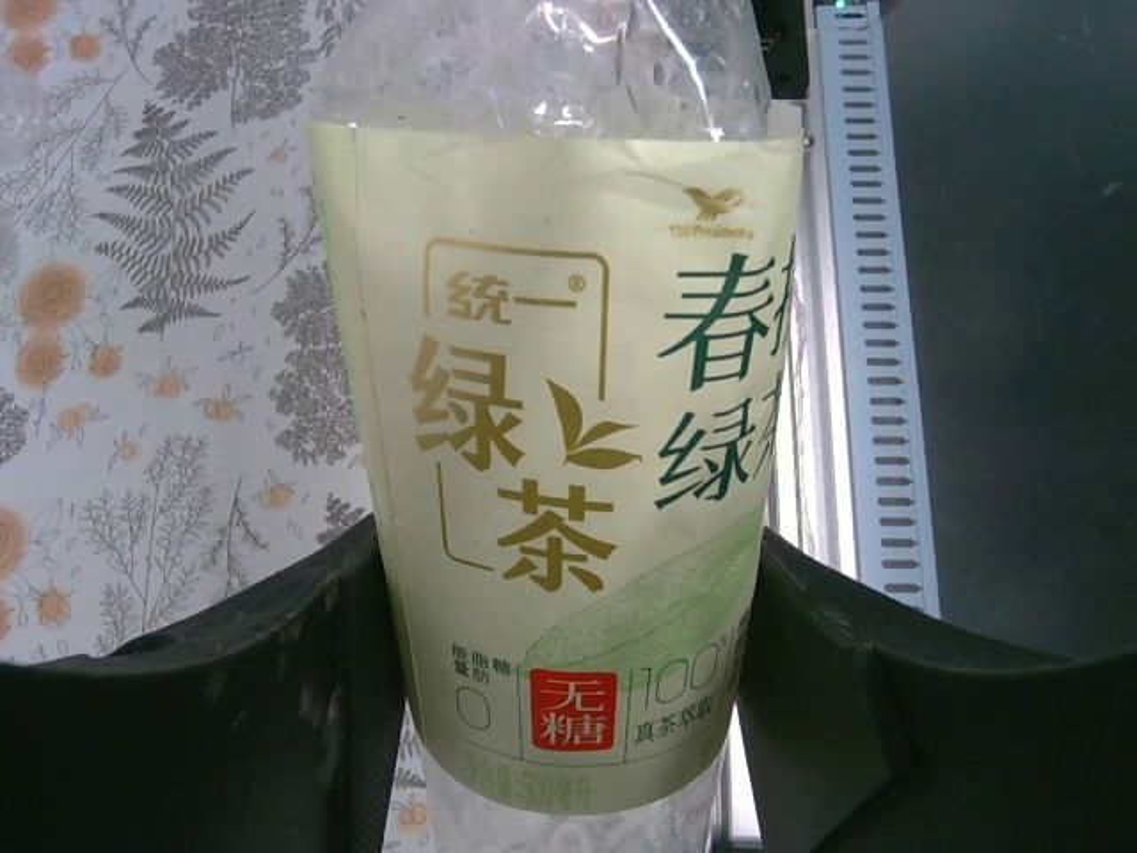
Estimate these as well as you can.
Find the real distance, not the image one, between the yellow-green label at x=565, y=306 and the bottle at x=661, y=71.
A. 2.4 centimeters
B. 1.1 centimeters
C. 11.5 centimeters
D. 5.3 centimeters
A. 2.4 centimeters
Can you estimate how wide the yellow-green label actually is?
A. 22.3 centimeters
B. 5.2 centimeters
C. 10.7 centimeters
B. 5.2 centimeters
